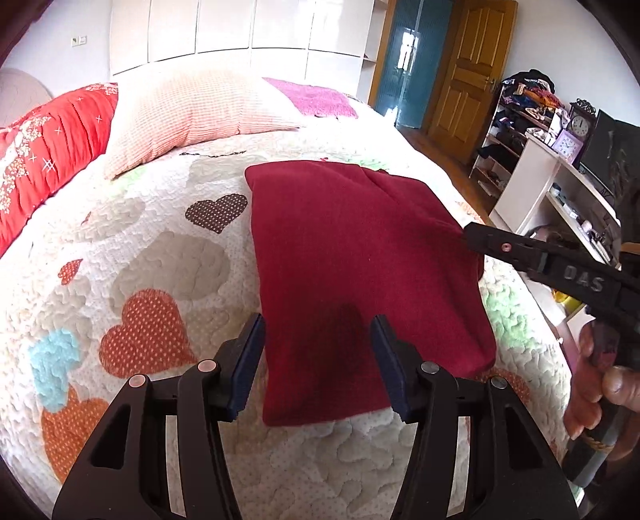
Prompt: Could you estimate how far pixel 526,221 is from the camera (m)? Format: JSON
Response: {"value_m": 1.072}

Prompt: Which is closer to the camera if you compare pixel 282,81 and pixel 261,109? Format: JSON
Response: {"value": "pixel 261,109"}

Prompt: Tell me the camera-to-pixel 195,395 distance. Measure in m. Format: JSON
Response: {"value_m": 0.061}

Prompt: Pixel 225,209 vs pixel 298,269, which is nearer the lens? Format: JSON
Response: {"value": "pixel 298,269"}

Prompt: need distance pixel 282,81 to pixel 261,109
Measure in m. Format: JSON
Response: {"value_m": 0.549}

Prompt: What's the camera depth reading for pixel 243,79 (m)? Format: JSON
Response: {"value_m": 0.372}

